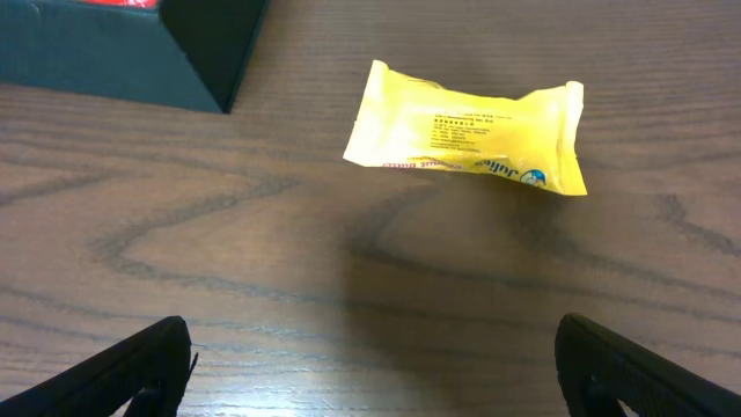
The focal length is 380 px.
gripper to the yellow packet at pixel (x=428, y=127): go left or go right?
right
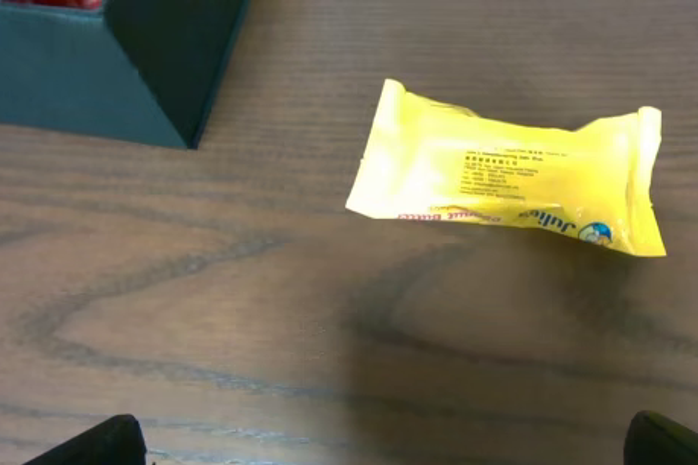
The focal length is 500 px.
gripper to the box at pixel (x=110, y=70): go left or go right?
left
